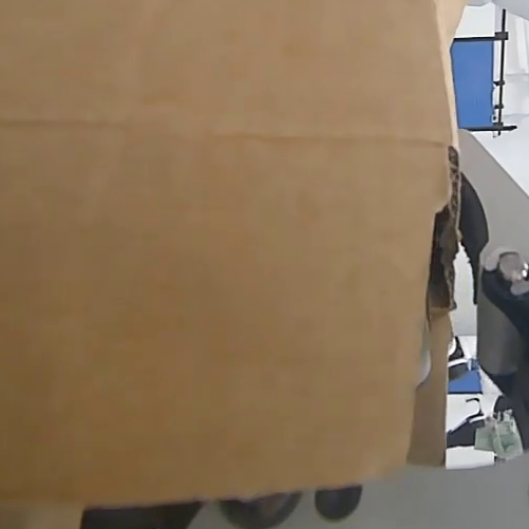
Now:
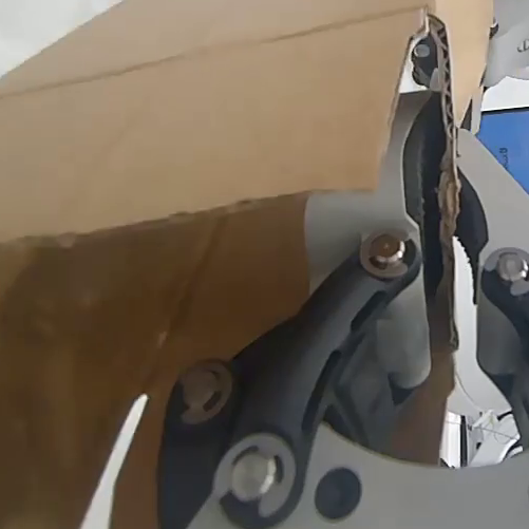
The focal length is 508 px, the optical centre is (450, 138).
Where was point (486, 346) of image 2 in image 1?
on the gripper
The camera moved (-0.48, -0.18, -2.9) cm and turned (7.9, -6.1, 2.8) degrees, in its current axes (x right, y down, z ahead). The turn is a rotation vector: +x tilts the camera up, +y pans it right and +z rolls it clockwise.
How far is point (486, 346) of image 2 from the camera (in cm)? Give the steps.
In image 1: it moves with the camera, so can't triangulate
Depth by eye ≈ 9.1 cm
